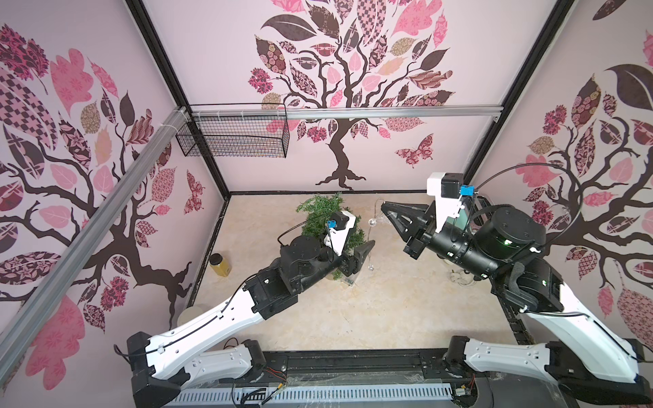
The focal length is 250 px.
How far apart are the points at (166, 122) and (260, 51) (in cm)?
39.1
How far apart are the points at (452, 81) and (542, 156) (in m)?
0.395
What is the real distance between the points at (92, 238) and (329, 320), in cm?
67.9
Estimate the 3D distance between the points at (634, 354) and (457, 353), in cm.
33.5
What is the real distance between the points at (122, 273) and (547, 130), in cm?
132.1
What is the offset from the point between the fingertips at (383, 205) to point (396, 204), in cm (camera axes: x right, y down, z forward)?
2.1, -0.1, -1.6
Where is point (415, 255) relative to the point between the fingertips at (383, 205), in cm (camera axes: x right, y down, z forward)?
4.5, 8.6, -4.8
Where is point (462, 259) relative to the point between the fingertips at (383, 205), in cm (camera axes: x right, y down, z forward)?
11.4, 9.1, -6.8
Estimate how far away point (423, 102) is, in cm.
95.4
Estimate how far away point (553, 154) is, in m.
0.755
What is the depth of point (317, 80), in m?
0.875
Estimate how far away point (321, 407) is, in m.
0.691
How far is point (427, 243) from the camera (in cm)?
39.3
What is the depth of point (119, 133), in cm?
65.8
